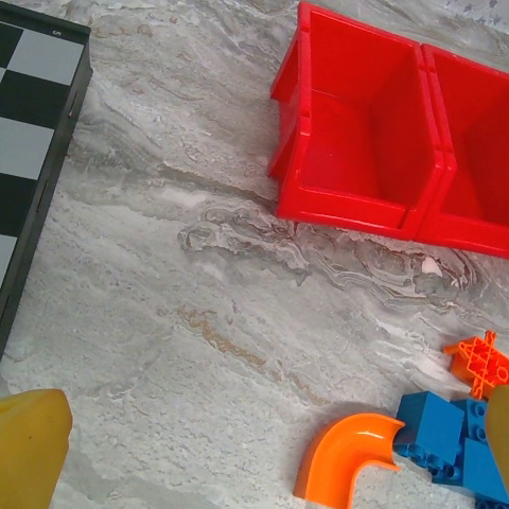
The approach-axis offset between the TCP and the blue lego @ (428, 437) is 13.0 cm.
The black-and-white checkerboard @ (9, 69) is located 30.0 cm from the end effector's fingertips.
For alignment with the blue lego @ (428, 437), the direction of travel is right.
The TCP must translate sideways to align with the curved orange arch @ (355, 442), by 5.5 cm right.
Along the tool axis, the curved orange arch @ (355, 442) sits beyond the tool tip by 13.0 cm.
